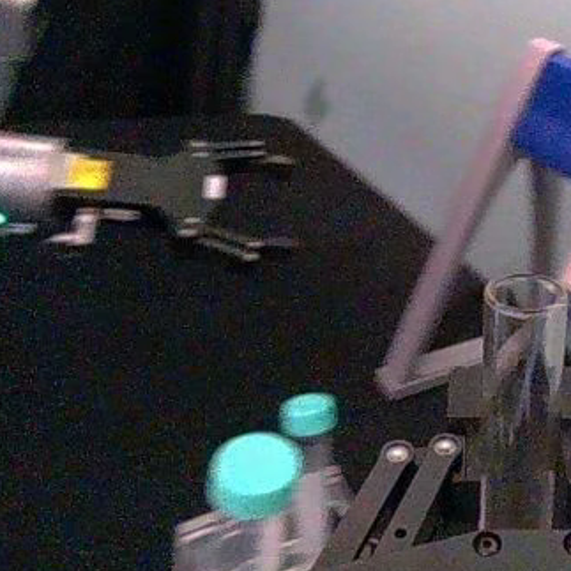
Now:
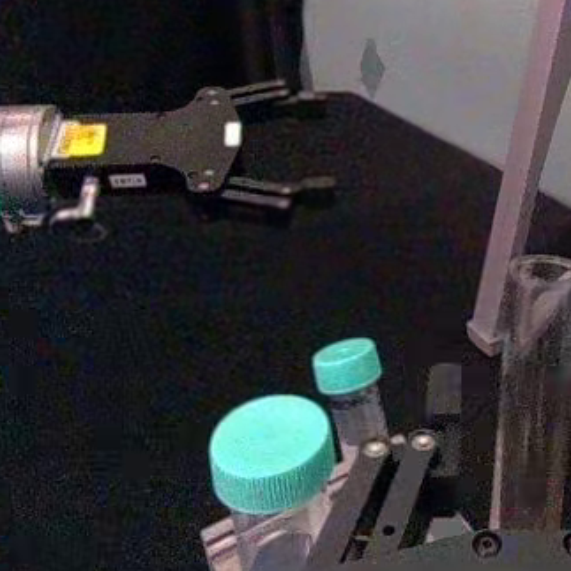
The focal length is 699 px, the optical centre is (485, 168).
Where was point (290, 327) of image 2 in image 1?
[225, 352]
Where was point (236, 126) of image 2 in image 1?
[216, 180]
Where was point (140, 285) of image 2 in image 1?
[87, 291]
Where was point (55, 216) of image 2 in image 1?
[51, 237]
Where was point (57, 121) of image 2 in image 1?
[65, 153]
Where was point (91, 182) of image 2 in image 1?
[88, 212]
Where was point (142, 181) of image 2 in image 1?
[132, 217]
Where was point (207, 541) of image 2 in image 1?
[181, 533]
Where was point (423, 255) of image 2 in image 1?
[345, 300]
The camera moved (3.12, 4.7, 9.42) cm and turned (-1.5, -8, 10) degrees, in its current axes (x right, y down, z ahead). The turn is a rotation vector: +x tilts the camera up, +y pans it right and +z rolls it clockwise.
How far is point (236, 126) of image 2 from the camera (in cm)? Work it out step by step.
Match in image 1: (216, 180)
Lens distortion: small
Corrected for the turn = (216, 180) rotated by (1.5, 8, -10) degrees = (327, 198)
Disparity in x = 327 - 236 = 91 px
Pixels from centre = 327 - 485 = -158 px
Depth = (focal length * move right - pixels from centre * move ahead) / disparity = (699 * 3.12 - (-158) * 9.42) / 91 = (2180.88 - (-1488.36)) / 91 = 3669.24 / 91 = 40.3 cm
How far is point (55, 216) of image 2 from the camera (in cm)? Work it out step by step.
Match in image 1: (51, 237)
Lens distortion: small
Corrected for the turn = (51, 237) rotated by (1.5, 8, -10) degrees = (192, 275)
Disparity in x = 192 - 55 = 137 px
Pixels from centre = 192 - 485 = -293 px
Depth = (focal length * move right - pixels from centre * move ahead) / disparity = (699 * 3.12 - (-293) * 9.42) / 137 = (2180.88 - (-2760.06)) / 137 = 4940.94 / 137 = 36.1 cm
